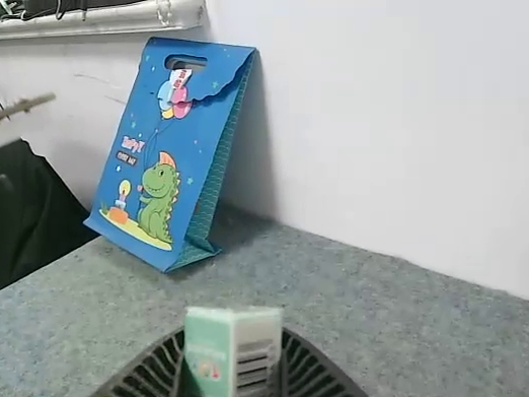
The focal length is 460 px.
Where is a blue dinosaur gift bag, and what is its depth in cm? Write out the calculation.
Pixel: (174, 151)
Edge pixels: (147, 263), (188, 41)
Span in the image = sqrt((188 - 147)^2 + (263 - 41)^2) = 226 px
Physical span: about 27.8 cm
Depth = focal length * physical span / span in the image = 460 * 27.8 / 226 = 56.6 cm
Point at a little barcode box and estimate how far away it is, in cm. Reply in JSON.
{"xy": [232, 390], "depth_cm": 10.1}
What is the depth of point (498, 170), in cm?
38.9
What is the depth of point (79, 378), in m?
0.429
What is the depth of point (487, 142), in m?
0.383
